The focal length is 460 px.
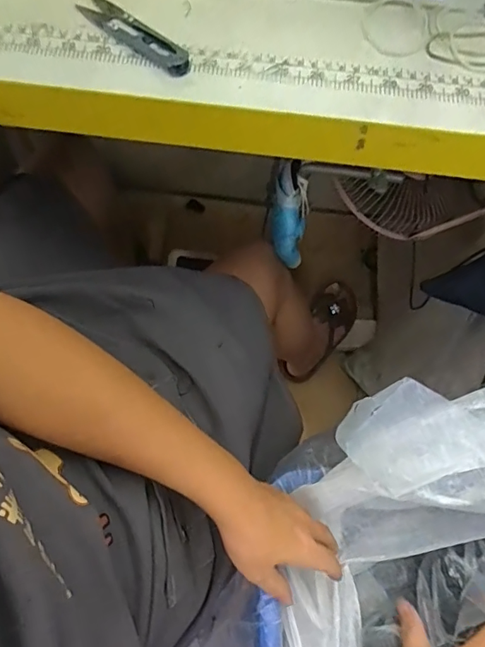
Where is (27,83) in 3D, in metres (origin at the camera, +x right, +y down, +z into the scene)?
(-0.148, -0.162, 0.336)

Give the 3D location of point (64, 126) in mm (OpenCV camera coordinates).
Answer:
(-133, -143, 361)

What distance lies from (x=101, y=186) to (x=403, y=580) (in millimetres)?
611

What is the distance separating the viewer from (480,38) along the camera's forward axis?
368 mm

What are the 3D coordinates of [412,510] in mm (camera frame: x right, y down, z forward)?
(166, 186, 442)

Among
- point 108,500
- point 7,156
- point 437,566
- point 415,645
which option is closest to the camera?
point 108,500

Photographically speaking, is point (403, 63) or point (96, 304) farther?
point (96, 304)

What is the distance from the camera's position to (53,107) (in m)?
0.346

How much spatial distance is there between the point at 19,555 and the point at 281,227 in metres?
0.472

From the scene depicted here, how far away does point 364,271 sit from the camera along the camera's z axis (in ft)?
3.992

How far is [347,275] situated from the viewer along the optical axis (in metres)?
1.229

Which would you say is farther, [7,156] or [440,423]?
[7,156]

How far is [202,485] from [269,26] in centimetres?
33.0

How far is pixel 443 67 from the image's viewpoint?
35.6cm

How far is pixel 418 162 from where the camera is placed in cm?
35.9

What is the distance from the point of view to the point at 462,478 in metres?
0.357

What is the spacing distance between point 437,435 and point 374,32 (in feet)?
0.977

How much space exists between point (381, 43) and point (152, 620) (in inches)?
17.15

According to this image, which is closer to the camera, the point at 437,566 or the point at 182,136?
the point at 182,136

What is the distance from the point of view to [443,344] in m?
0.759

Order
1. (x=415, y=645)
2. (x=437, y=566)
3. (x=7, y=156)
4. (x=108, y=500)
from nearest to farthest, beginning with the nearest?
(x=108, y=500)
(x=415, y=645)
(x=437, y=566)
(x=7, y=156)

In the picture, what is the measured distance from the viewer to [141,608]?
282mm

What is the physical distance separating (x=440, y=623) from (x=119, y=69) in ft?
1.665
